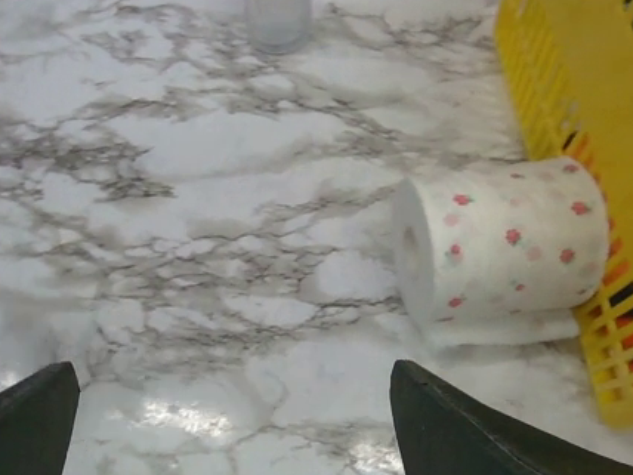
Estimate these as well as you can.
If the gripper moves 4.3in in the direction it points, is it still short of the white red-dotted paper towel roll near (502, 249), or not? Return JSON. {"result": true}
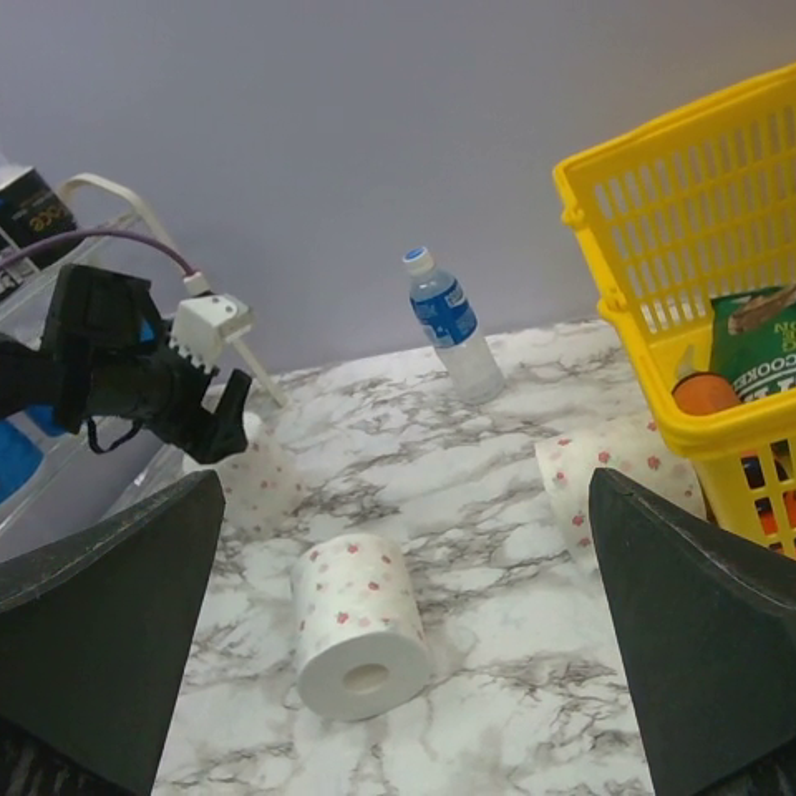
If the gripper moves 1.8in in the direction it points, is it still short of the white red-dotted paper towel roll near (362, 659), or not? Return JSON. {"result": true}
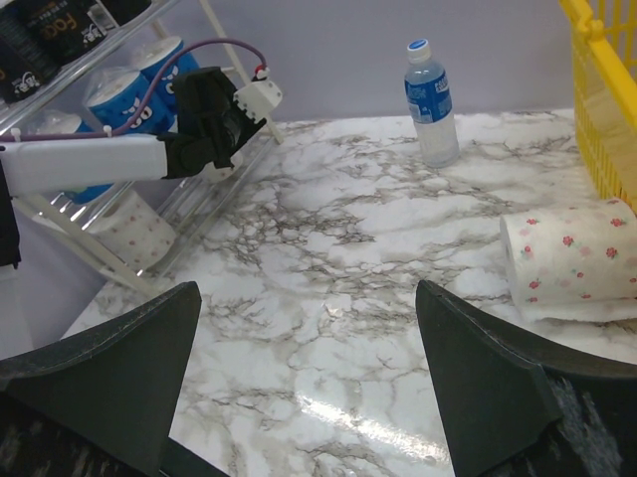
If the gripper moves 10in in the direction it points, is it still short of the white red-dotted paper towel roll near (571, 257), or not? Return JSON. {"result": false}
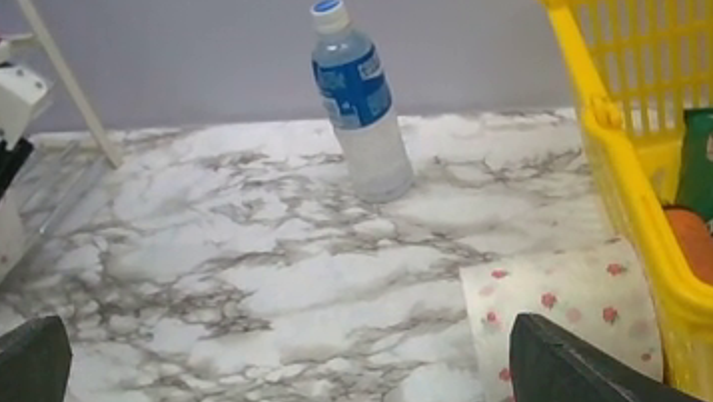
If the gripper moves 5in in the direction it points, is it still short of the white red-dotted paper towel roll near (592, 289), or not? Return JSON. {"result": true}
